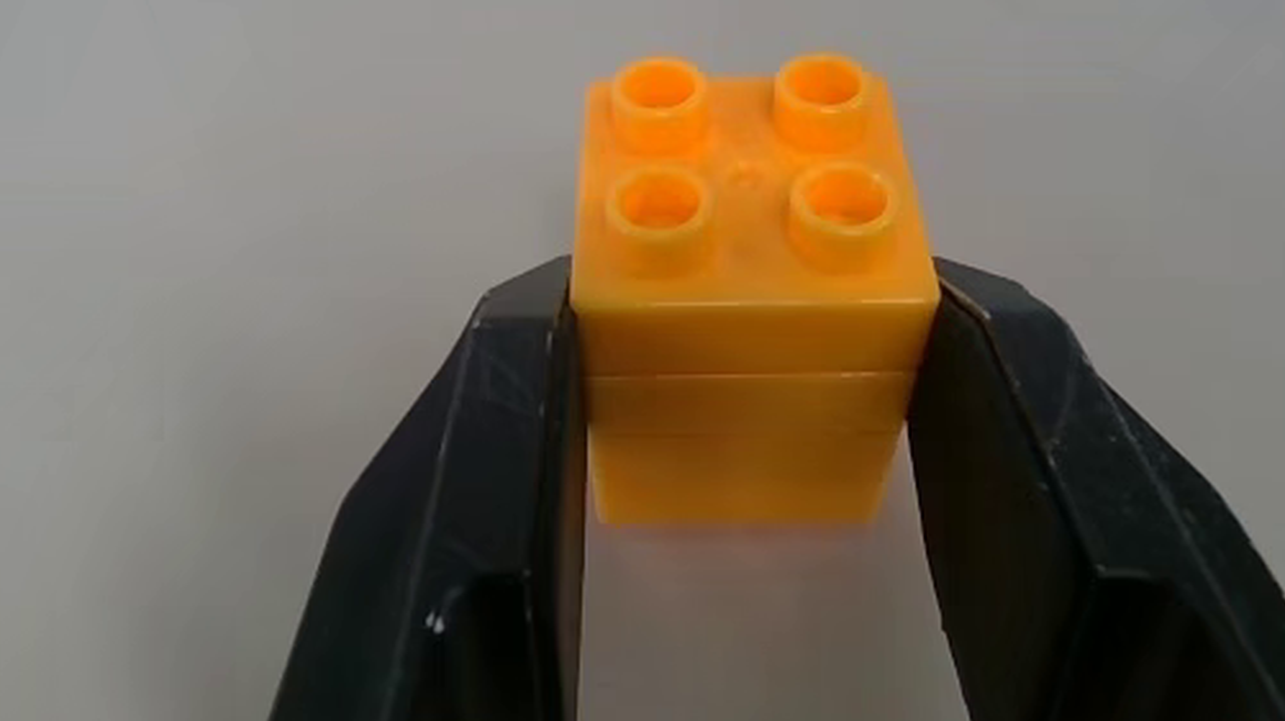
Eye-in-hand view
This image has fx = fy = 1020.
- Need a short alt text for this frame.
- Orange-yellow toy bricks between two black gripper fingers over a plain grey surface.
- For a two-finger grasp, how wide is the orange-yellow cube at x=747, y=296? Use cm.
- approx. 2.9 cm
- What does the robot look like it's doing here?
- It seems to be gripping or picking up toy building bricks.
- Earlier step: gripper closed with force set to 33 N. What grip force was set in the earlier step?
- 33 N
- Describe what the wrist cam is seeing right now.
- Two black gripper fingers are on either side of an orange-yellow stack of toy building bricks with four hollow round studs on top. The background is a plain, slightly blurry grey surface. Nothing else is in view.
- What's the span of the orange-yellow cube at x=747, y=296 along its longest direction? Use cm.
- approx. 4.5 cm
